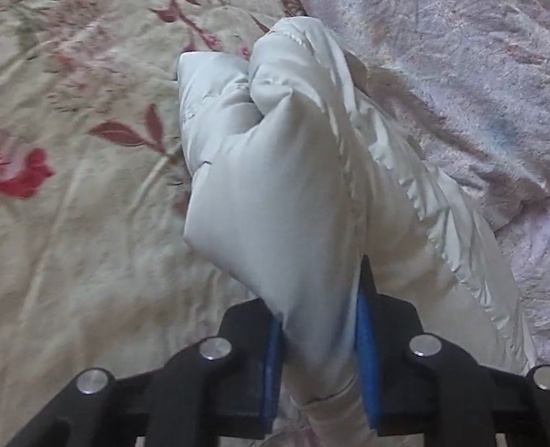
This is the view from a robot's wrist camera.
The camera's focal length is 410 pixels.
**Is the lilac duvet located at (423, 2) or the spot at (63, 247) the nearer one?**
the spot at (63, 247)

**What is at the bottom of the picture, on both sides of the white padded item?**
Black gripper jaws with blue pads

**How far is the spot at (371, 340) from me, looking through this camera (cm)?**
Roughly 8.5 centimeters from the viewpoint.

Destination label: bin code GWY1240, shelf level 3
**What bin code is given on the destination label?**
GWY1240

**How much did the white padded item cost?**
The photo can't tell me what it cost.

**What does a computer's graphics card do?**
It processes and produces the images shown on the screen.

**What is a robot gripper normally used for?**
Grasping and moving objects

